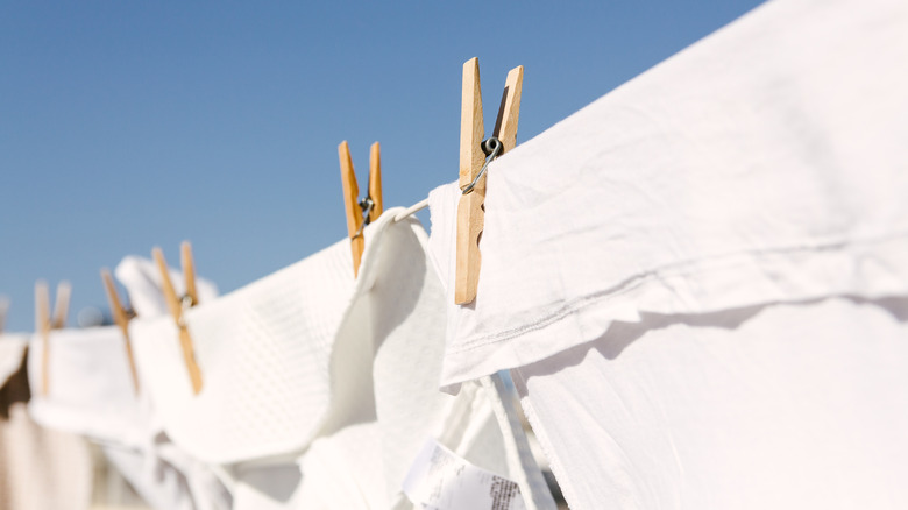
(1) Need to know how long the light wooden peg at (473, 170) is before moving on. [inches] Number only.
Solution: 2.8
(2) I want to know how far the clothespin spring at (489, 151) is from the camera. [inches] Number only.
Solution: 12.3
